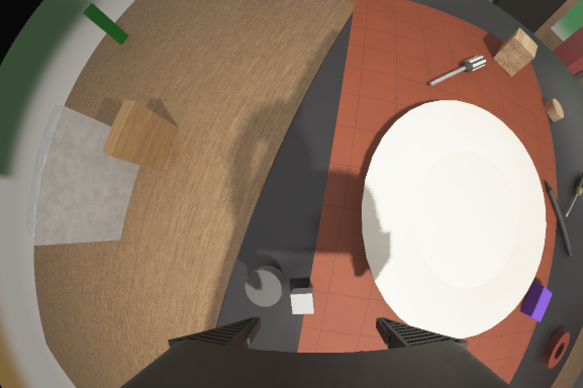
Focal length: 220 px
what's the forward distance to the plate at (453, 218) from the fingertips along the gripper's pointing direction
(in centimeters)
4.2cm
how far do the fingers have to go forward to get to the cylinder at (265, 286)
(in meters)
0.034m
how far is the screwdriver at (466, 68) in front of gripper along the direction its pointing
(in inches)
1.3in
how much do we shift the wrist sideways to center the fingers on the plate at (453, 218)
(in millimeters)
130mm right
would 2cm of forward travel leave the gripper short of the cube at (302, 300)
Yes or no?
yes
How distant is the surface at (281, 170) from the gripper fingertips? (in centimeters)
13.5cm
